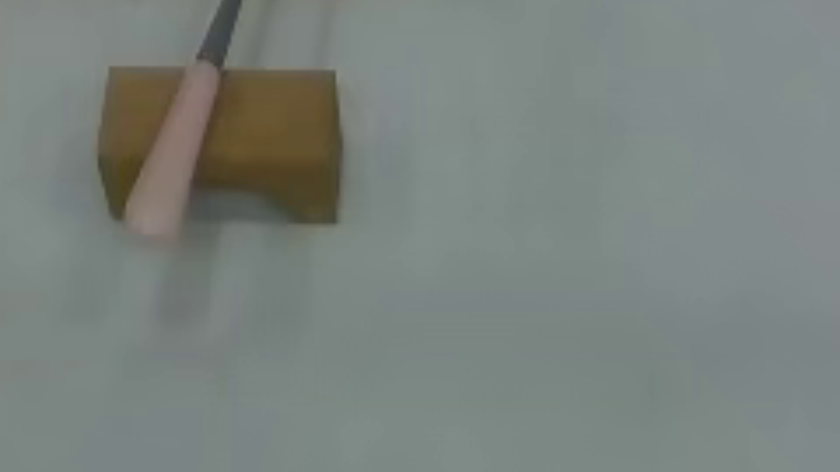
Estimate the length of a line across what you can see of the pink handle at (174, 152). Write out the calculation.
Physical span ~ 5.0 cm
Endpoints: (148, 234), (205, 61)
Apparent span = sqrt((205 - 148)**2 + (234 - 61)**2) = 182 px
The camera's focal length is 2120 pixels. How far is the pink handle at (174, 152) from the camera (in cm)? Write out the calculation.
Distance = focal length * physical span / apparent span = 2120 * 5.0 / 182 = 58.2 cm
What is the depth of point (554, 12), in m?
0.610
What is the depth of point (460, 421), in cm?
54.6
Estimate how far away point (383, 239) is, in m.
0.573
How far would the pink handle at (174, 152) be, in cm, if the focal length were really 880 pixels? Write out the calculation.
Distance = focal length * physical span / apparent span = 880 * 5.0 / 182 = 24.2 cm
